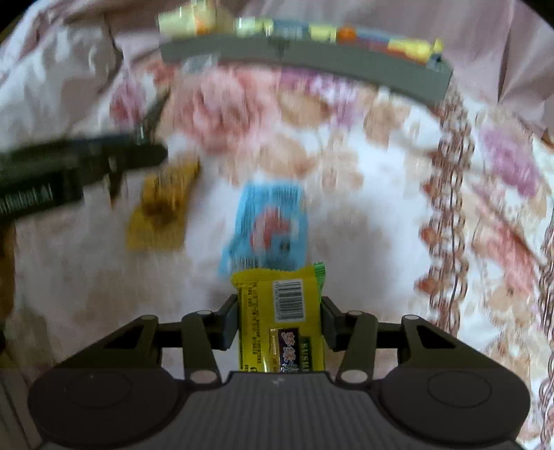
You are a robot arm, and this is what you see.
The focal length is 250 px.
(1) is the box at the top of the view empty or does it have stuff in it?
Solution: has colourful items in it
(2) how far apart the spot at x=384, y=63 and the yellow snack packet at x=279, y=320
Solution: Roughly 9.1 inches in a straight line.
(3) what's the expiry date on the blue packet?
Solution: Can't tell, no readable date on it in this photo.
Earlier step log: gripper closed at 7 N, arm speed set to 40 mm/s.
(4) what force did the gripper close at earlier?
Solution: 7 N
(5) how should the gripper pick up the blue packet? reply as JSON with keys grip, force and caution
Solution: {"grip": "pinch across the sides", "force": "light", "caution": "avoid crushing the contents or catching the cloth"}
